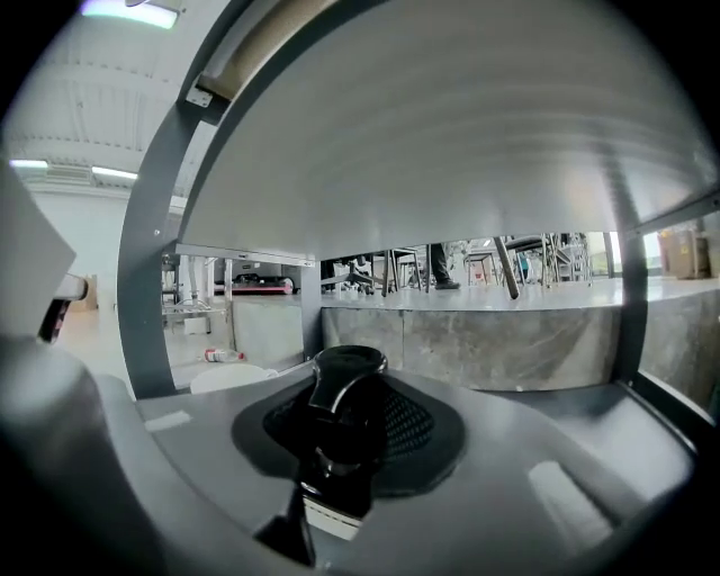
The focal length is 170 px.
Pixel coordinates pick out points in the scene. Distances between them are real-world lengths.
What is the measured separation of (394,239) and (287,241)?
0.155 m

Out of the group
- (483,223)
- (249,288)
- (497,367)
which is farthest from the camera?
(249,288)

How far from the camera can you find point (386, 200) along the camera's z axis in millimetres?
129

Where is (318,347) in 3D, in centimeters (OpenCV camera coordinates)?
(-9.0, 15.9, 40.7)

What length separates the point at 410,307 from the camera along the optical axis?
0.330 meters

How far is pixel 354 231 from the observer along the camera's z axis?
203mm

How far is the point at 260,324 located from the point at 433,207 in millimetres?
678

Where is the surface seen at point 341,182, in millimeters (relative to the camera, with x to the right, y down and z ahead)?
(-9, -67, 103)

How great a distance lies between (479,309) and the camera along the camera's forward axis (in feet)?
0.803

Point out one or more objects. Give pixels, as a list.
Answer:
- black bottle (342, 411)

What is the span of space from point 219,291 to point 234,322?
0.997 meters

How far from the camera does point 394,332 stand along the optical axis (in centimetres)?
32.1

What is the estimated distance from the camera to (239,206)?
0.381 feet

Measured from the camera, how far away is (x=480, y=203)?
4.73 inches

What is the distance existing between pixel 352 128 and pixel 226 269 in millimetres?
987

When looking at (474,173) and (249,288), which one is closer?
(474,173)

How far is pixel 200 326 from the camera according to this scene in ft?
3.572

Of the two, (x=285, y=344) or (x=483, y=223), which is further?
(x=285, y=344)
